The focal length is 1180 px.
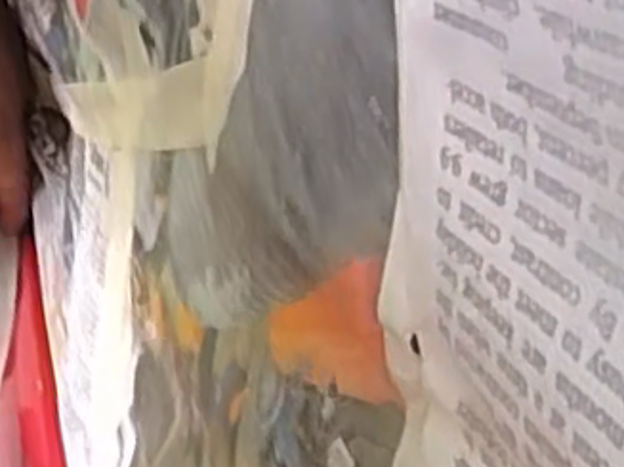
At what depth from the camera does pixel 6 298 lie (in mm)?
536

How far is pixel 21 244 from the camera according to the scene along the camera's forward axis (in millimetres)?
551

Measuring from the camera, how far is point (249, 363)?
217 mm

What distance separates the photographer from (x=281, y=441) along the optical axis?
0.20m

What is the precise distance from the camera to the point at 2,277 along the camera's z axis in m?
0.54
